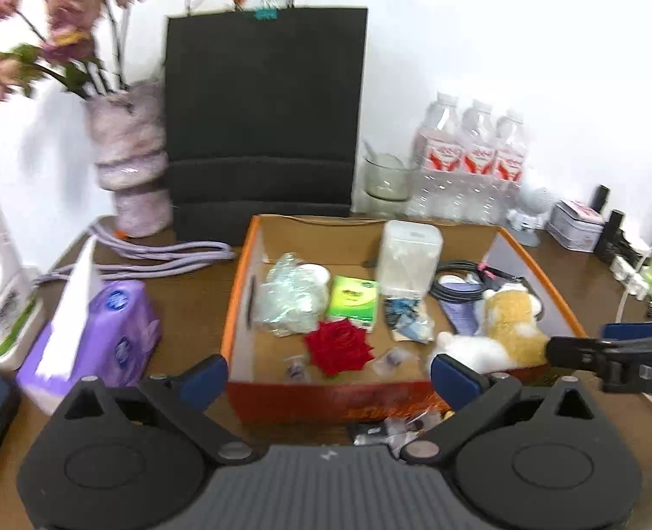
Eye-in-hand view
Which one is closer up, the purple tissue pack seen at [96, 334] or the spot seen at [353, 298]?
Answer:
The purple tissue pack.
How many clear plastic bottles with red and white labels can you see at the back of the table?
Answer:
There are three clear plastic bottles.
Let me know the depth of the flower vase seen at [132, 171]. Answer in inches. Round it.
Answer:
Approximately 15 in.
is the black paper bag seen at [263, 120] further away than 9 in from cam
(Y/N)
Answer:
Y.
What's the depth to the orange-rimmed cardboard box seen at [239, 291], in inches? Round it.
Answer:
Approximately 10 in.
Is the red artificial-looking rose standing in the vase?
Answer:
No, it's in the box.
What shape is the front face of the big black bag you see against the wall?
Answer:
Rectangular.
